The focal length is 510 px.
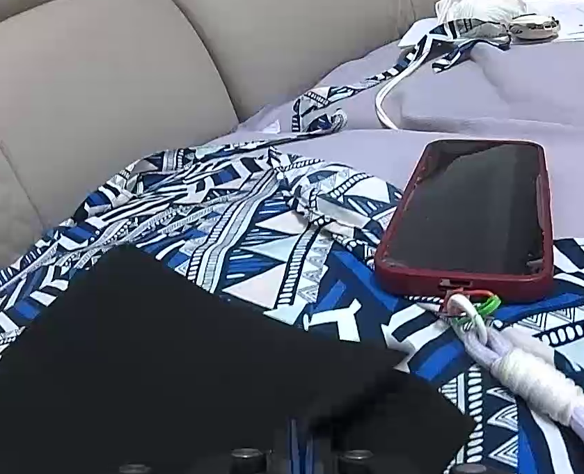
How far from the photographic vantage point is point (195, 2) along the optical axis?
623 millimetres

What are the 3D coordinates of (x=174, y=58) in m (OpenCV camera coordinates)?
(-0.140, -0.216, 0.589)

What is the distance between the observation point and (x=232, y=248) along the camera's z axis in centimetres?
28.1

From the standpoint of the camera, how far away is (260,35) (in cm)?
66.1

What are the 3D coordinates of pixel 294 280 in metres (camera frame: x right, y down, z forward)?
(0.001, 0.021, 0.244)

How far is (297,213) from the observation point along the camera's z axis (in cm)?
31.2

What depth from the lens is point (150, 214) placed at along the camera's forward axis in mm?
384

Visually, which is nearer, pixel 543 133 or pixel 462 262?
pixel 462 262

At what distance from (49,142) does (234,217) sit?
27.1 centimetres

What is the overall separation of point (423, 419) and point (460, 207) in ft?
0.433

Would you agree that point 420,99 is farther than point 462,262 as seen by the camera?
Yes

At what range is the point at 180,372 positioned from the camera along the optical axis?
19.4 centimetres

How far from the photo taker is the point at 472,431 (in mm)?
152

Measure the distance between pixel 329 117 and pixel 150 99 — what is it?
20.0cm

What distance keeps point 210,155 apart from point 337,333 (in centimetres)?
34.7

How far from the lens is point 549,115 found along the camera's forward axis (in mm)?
376

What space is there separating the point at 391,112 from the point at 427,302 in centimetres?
33.8

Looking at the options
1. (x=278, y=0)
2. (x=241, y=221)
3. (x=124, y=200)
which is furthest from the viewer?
(x=278, y=0)

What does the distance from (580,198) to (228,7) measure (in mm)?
537

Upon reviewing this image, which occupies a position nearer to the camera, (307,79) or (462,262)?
(462,262)

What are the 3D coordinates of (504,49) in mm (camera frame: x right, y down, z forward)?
(232, -214, 517)

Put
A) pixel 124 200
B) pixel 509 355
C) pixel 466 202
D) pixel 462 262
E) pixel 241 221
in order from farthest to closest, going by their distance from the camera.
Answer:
pixel 124 200, pixel 241 221, pixel 466 202, pixel 462 262, pixel 509 355

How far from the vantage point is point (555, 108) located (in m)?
0.382
